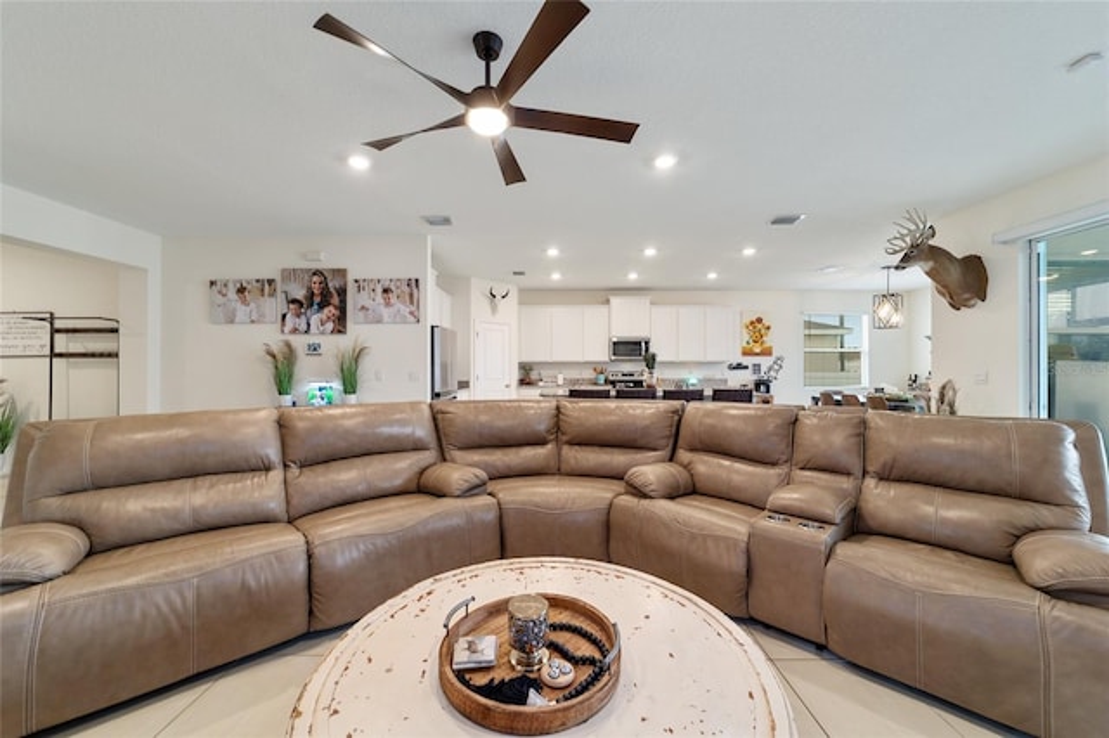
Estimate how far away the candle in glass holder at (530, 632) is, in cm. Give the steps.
Endpoints: (527, 594), (527, 672)
True size ≈ 21.4 cm
Size in pixels = 672 - 594 = 78 px
Focal length ≈ 410 px
Depth = focal length * true size / size in pixels = 410 * 21.4 / 78 = 112.5 cm
